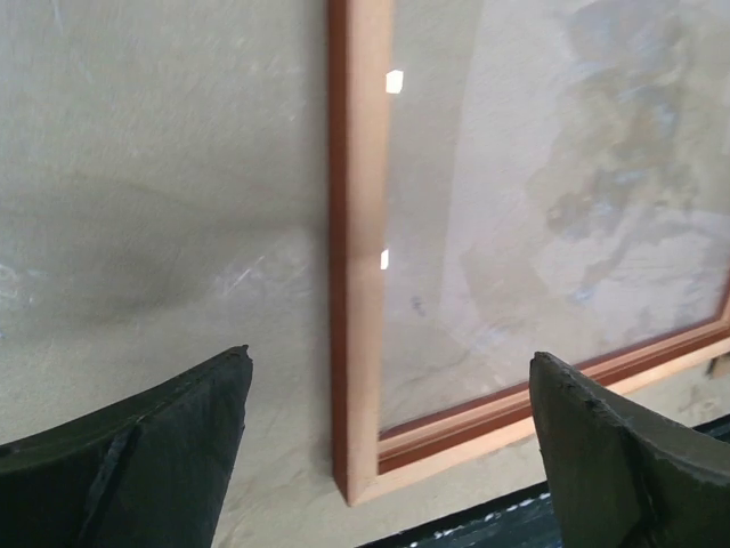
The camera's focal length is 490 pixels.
Report the depth value at the spot at pixel (202, 266). I need it in centimeters. No need to be exact. Return JSON. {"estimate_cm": 17}
Report the depth value at the spot at pixel (394, 307). I need it in centimeters. No need to be exact. Return JSON. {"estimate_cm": 21}
Report the depth value at the spot at pixel (161, 55). I need it in centimeters. No need to be exact. Return JSON. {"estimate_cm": 15}
Report the depth value at the spot at pixel (413, 460). I need it in centimeters. No need to be exact. Return JSON. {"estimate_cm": 23}
Report the depth value at the spot at pixel (209, 375). I need it in centimeters. No need to be exact. Return JSON. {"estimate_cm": 12}
